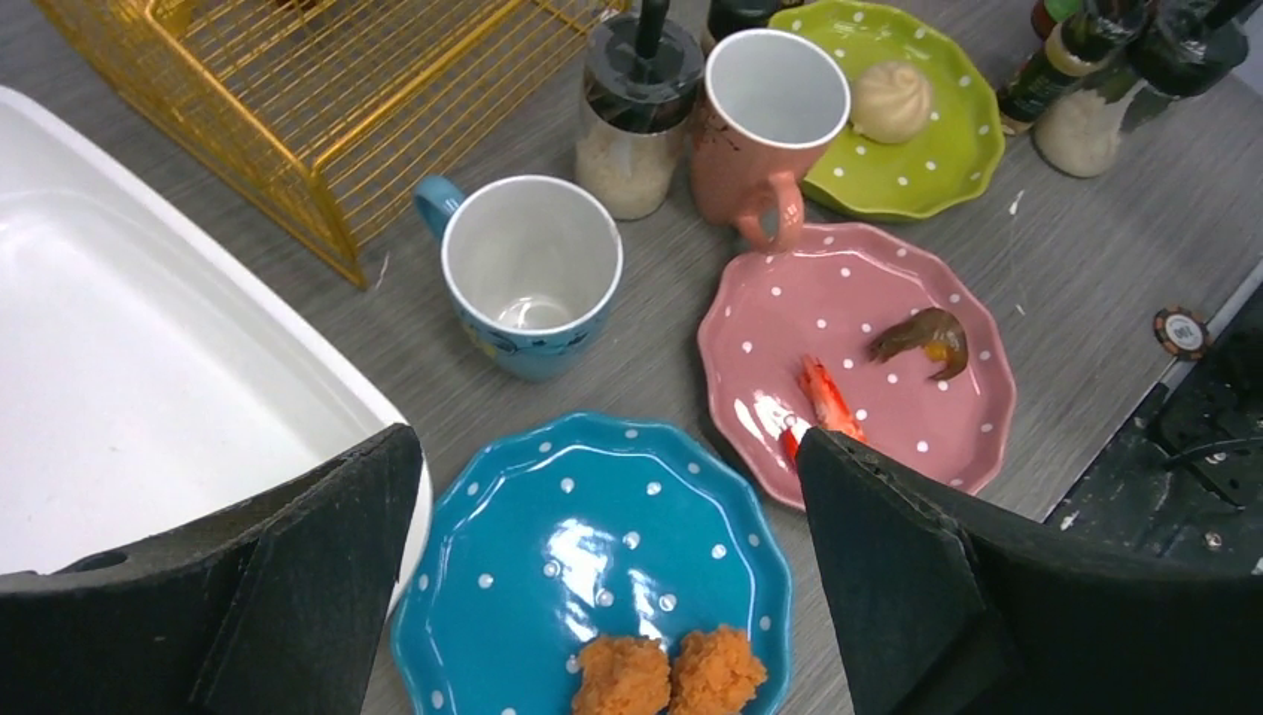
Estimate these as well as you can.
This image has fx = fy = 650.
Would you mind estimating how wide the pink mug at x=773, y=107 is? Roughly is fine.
Edge to edge, the pink mug at x=773, y=107 spans 7 cm.

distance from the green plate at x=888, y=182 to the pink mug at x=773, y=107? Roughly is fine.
Straight-line distance, the green plate at x=888, y=182 to the pink mug at x=773, y=107: 12 cm.

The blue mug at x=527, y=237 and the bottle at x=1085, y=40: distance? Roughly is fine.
From the blue mug at x=527, y=237 to the bottle at x=1085, y=40 it is 39 cm.

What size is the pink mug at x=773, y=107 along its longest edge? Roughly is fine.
Based on the photo, the length of the pink mug at x=773, y=107 is estimated at 11 cm.

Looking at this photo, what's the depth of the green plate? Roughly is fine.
The green plate lies at roughly 45 cm from the camera.

